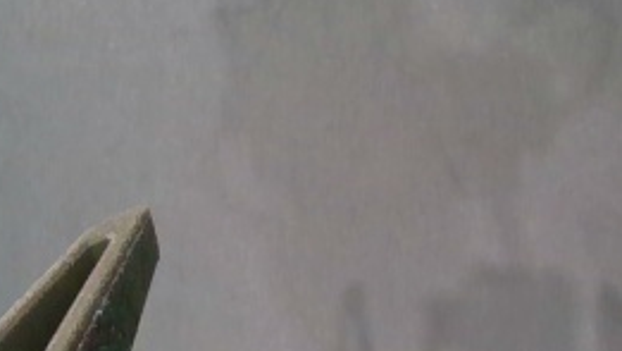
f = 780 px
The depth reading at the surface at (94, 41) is 35.4 cm.
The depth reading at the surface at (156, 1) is 35.0 cm.
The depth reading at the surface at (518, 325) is 30.5 cm.
